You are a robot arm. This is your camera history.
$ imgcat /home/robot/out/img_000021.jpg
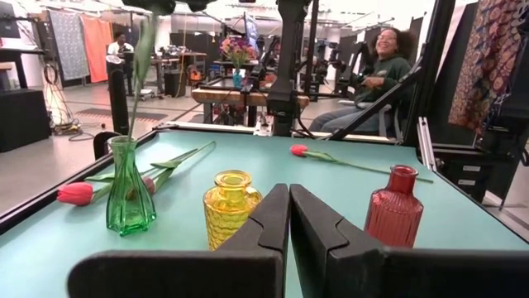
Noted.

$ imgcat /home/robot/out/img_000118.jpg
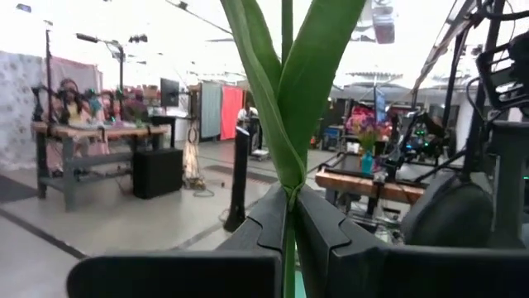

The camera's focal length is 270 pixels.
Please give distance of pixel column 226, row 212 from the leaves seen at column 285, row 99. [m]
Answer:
3.11 metres
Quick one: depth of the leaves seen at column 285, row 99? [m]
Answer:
0.09 metres
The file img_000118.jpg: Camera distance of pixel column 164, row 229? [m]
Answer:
2.58 metres
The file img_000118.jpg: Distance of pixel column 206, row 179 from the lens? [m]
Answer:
4.23 metres
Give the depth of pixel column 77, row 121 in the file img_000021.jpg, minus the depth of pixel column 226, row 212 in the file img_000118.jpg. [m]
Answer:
0.63 metres
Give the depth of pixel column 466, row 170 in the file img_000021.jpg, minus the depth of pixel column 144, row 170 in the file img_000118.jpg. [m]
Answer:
-2.44 metres
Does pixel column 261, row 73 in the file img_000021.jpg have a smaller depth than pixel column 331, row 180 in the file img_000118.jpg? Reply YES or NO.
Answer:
NO
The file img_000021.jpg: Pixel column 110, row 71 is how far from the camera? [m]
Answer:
2.38 metres
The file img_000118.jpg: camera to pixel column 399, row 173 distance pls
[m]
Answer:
1.62 metres
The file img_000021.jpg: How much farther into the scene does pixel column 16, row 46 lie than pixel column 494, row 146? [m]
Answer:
2.54 metres
